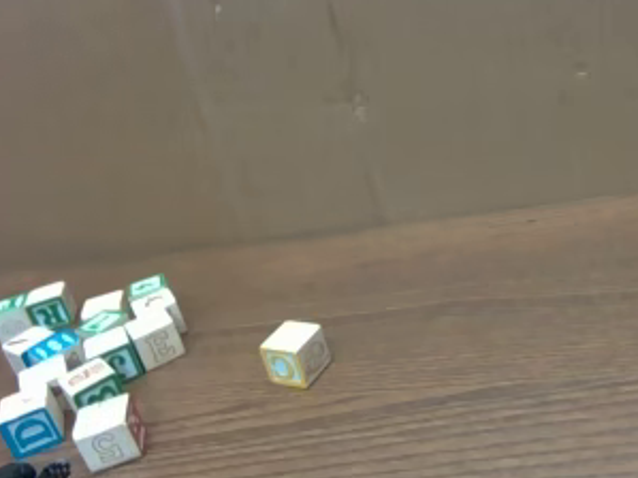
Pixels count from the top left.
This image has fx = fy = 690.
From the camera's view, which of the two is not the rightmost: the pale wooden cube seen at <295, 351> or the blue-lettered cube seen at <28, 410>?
The blue-lettered cube

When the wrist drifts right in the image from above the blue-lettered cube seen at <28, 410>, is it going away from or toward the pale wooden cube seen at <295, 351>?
Toward

